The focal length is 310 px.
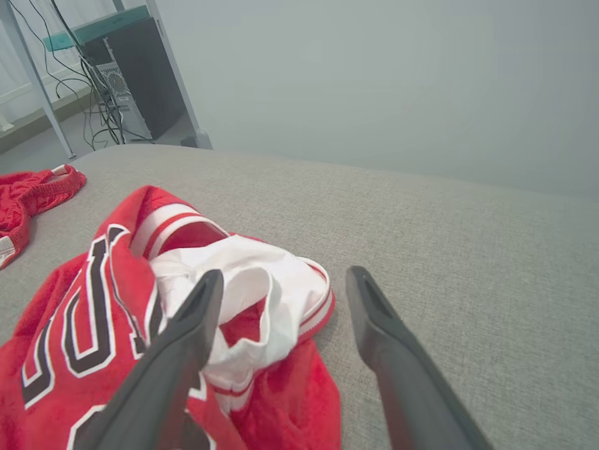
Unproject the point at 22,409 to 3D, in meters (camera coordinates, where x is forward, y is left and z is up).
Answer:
(0.127, 0.126, -0.084)

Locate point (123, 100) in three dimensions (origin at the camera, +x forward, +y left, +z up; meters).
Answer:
(1.029, 0.616, 0.437)

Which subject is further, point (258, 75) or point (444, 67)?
point (258, 75)

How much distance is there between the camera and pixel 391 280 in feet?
0.756

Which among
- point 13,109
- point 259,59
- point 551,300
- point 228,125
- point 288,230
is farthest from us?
point 13,109

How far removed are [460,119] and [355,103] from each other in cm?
18.3

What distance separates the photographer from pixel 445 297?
21.7 centimetres

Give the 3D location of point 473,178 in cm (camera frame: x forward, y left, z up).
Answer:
(57.8, -31.8, 8.5)

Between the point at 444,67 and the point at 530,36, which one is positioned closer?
the point at 530,36

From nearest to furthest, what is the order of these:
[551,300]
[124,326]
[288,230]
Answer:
[124,326]
[551,300]
[288,230]

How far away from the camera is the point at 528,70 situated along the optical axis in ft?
1.450

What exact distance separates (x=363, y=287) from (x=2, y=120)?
6.259 feet

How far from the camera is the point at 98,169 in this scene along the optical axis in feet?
1.512

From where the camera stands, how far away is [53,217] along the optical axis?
0.364m

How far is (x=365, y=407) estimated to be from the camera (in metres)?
0.168

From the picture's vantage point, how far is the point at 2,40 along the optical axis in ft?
3.994

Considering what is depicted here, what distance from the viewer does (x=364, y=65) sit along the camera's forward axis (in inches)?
21.08

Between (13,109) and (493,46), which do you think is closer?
(493,46)

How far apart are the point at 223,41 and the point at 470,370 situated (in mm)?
697

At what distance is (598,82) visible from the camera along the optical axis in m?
0.415

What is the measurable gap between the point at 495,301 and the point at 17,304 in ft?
1.287

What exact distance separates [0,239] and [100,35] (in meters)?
0.885

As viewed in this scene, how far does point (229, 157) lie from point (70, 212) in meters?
0.218
